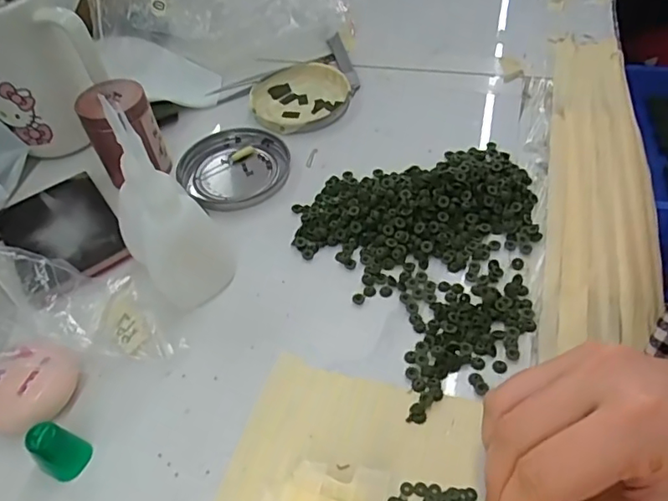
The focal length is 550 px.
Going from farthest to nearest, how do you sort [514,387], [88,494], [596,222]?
[596,222] > [88,494] > [514,387]

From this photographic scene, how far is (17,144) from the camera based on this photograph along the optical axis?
1.334 ft

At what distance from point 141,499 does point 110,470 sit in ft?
0.074

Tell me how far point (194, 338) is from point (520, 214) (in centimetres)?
20.8

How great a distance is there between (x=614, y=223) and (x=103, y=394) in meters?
0.307

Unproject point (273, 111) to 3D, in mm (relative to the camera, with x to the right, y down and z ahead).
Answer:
(-49, -112, 446)

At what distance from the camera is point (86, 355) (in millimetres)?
291

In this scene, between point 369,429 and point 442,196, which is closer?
point 369,429

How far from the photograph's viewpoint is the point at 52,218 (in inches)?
14.85

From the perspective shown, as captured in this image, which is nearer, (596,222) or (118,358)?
(118,358)

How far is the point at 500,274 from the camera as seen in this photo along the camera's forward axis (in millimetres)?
320

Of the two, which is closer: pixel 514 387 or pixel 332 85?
pixel 514 387

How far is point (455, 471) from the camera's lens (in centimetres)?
25.2

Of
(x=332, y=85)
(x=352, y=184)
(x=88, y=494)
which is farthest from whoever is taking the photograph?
(x=332, y=85)

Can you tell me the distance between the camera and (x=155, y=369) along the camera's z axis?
29.1 cm

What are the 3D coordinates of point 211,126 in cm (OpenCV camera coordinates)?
(-10.0, -10.1, 45.0)

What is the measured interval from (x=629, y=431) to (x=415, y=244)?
0.561 ft

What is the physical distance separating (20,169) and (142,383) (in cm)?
22.1

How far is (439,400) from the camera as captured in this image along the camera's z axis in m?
0.274

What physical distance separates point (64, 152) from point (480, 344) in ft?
1.085

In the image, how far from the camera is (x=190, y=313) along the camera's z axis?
12.55 inches

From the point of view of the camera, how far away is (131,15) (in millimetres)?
444

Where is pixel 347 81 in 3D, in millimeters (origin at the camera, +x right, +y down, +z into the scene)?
(11, -137, 448)
